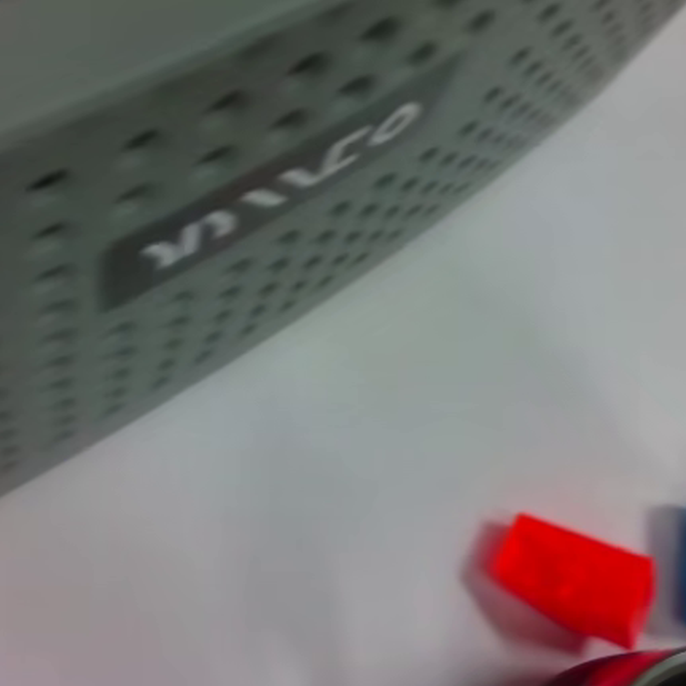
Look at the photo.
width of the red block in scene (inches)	0.8
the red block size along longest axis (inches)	1.4
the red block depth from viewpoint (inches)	8.7
